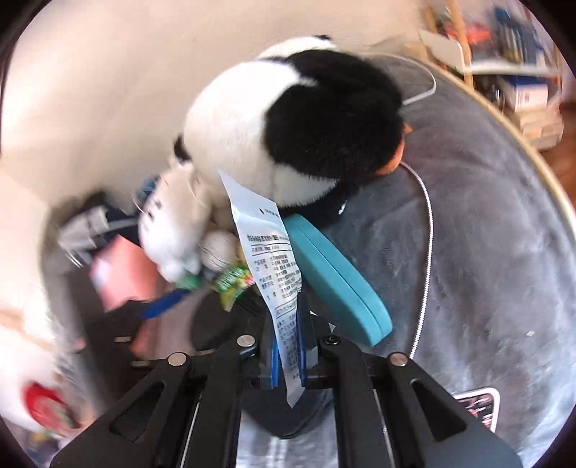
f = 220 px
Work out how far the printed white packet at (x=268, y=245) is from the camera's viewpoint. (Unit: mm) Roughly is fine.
Roughly 107 mm.
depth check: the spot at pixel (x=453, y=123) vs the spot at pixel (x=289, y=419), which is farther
It's the spot at pixel (x=453, y=123).
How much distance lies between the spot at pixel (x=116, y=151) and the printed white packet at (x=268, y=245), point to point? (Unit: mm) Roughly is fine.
That's roughly 948 mm.
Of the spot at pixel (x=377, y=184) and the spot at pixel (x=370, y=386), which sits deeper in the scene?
The spot at pixel (x=377, y=184).
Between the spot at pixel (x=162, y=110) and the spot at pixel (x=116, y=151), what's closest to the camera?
The spot at pixel (x=162, y=110) is in front.
